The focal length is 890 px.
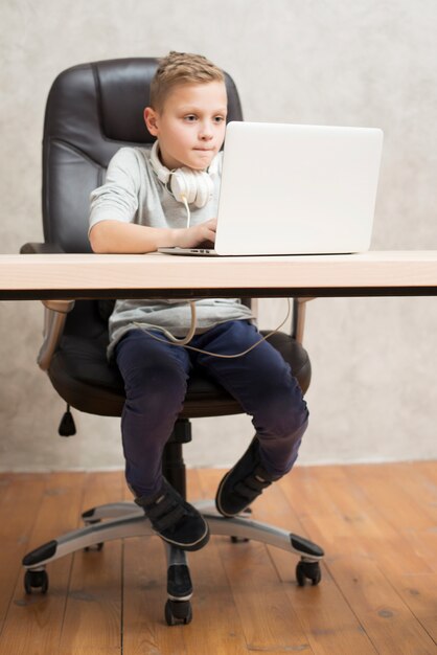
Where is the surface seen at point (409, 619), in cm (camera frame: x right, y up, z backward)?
(36, -55, -166)

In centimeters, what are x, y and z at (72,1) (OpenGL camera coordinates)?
(-40, 88, -241)

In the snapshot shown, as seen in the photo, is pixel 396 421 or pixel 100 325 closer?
pixel 100 325

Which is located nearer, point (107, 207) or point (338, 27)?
point (107, 207)

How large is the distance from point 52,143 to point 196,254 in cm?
81

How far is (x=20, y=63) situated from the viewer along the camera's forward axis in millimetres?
2432

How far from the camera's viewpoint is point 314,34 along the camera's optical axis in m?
2.51

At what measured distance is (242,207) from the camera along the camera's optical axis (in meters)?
1.19

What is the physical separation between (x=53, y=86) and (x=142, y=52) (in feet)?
1.98

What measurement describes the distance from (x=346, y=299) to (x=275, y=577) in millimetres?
1027

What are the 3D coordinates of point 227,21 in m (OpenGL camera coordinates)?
(0.02, 0.85, -2.47)

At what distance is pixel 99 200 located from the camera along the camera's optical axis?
62.7 inches

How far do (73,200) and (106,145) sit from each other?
0.14 m

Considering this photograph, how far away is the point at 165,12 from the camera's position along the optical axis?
2.45 m

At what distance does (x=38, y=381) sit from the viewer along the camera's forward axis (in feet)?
8.46

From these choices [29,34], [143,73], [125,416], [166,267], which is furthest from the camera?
[29,34]

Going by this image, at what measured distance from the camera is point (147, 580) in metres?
1.85

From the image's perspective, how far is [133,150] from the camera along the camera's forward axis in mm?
1797

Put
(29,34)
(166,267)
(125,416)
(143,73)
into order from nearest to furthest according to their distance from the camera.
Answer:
(166,267), (125,416), (143,73), (29,34)

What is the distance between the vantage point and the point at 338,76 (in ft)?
8.32

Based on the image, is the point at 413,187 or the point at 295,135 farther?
the point at 413,187

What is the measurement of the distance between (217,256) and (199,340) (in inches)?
20.8

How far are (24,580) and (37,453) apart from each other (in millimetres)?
837
